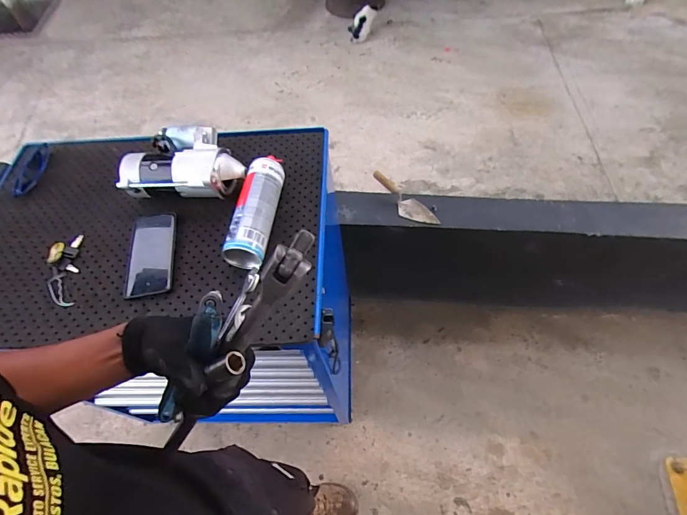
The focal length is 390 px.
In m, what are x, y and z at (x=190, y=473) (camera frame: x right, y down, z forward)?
(-0.193, 0.272, 0.494)

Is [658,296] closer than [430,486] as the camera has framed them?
No

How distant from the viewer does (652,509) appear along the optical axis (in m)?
1.227

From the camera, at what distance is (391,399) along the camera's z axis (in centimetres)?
146.1

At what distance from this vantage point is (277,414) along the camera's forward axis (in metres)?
1.166

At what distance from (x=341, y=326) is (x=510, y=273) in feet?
2.151

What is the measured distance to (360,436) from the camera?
1.401 metres

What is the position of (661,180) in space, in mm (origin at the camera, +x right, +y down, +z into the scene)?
(1659, -401, 2051)

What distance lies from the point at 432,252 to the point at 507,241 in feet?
0.799

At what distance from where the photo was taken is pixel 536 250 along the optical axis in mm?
1298

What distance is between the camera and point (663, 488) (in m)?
1.264

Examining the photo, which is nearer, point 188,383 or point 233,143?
point 188,383

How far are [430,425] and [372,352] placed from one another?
1.095ft

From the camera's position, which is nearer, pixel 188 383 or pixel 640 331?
pixel 188 383

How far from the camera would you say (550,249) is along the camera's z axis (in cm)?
128.3

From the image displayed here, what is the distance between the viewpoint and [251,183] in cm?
70.0

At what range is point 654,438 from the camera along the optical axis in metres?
1.343

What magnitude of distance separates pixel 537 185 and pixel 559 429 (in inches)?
47.79

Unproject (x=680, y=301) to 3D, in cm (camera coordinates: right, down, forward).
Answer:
(136.5, 18.0, 159.2)

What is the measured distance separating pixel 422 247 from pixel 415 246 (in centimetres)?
2.1

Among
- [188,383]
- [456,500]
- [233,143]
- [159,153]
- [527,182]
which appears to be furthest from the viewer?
[527,182]

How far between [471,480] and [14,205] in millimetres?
1477

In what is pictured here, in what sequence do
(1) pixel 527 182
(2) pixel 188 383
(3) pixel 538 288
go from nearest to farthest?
(2) pixel 188 383 → (3) pixel 538 288 → (1) pixel 527 182
